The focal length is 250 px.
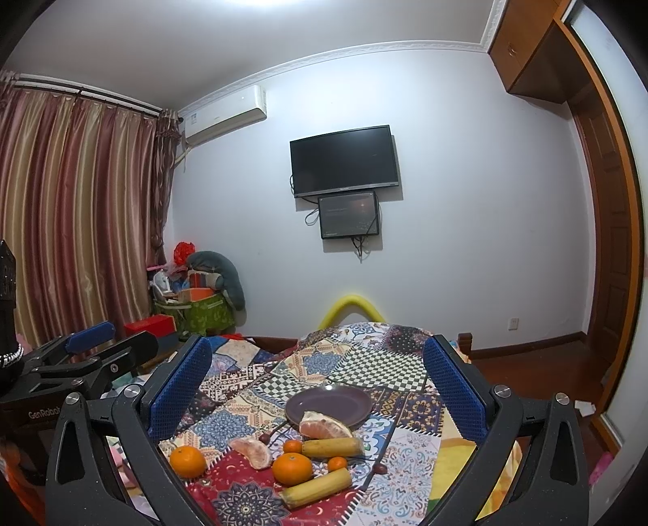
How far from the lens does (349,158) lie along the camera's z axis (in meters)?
1.54

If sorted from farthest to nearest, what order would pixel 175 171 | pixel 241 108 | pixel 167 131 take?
1. pixel 175 171
2. pixel 167 131
3. pixel 241 108

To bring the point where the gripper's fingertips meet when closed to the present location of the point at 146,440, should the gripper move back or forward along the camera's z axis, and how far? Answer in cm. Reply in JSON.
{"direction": "back", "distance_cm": 8.7}

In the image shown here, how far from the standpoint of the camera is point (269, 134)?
175.4 centimetres

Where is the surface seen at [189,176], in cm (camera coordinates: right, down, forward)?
(-120.2, -87.1, 204.0)

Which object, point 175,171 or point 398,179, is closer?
point 398,179

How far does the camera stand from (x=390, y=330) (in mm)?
879

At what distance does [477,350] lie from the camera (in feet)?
4.91

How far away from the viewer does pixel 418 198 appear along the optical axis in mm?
1507

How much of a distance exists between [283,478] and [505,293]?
1.78 m

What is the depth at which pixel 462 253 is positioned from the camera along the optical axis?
1.46m

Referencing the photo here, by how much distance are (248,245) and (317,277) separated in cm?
61.3

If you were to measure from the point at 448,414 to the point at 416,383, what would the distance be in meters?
0.15

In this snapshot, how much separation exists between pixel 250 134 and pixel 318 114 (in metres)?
0.59

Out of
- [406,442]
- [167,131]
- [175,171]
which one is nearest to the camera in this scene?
[406,442]

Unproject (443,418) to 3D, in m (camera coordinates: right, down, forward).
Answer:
(0.266, 0.316, 0.405)

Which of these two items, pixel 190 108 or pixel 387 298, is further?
pixel 190 108

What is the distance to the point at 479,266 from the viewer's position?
56.41 inches

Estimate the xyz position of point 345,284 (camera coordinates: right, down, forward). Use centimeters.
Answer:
(20.2, 11.1, 173.3)

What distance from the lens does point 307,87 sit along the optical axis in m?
1.61

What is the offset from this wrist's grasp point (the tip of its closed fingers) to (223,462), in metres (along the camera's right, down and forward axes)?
(-0.162, 0.299, 0.183)

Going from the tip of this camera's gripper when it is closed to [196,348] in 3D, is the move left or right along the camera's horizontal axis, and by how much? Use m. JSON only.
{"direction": "left", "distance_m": 0.051}

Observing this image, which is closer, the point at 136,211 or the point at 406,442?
the point at 406,442

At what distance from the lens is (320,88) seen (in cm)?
157.7

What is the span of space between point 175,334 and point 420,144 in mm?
1930

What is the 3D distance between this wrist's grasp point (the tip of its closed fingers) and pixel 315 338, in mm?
867

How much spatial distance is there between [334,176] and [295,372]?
1298 mm
